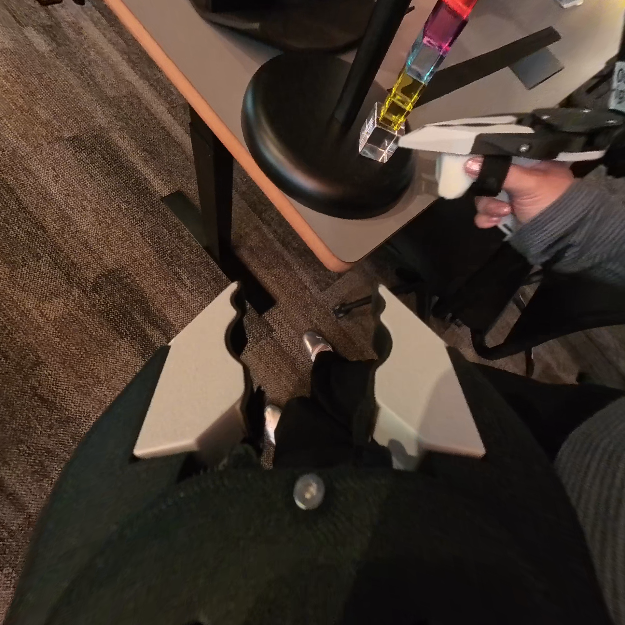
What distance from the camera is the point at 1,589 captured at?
0.61m

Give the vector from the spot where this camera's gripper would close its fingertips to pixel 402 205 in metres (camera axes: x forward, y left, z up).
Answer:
(0.220, -0.128, 0.137)

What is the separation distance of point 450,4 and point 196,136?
0.48m

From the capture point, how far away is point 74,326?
0.79 meters

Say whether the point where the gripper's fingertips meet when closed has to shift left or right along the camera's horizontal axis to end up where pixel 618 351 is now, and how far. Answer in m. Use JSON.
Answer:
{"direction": "right", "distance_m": 1.783}

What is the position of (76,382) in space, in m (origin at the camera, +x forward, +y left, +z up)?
(0.758, 0.683, -0.202)

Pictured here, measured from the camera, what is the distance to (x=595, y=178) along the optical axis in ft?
6.58

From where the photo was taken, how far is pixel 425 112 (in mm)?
449

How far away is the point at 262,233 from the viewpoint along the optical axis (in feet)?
3.49

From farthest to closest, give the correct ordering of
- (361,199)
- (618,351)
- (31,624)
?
(618,351), (361,199), (31,624)

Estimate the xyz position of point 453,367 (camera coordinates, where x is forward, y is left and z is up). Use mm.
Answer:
(83, -45, -17)

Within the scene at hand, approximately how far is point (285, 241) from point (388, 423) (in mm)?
1081

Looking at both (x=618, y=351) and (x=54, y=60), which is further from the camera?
(x=618, y=351)

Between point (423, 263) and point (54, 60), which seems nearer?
point (423, 263)

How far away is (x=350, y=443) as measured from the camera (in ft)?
1.30

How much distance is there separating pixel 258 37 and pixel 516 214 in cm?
38.2

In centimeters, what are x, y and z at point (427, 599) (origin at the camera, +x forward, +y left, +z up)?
(3.8, -1.7, -4.2)

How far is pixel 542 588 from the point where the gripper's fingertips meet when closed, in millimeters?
131

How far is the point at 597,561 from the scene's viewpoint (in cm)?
13.8

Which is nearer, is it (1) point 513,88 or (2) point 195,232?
(1) point 513,88

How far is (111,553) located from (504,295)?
0.90 m

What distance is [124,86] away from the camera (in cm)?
105.7

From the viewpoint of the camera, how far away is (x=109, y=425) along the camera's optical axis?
0.214 ft

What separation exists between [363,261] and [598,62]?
91.1cm

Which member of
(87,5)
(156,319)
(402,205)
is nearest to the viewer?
(402,205)

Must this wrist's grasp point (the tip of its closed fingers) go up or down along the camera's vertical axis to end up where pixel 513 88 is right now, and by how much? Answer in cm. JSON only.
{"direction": "up", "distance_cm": 47.6}

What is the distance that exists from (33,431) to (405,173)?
3.503ft
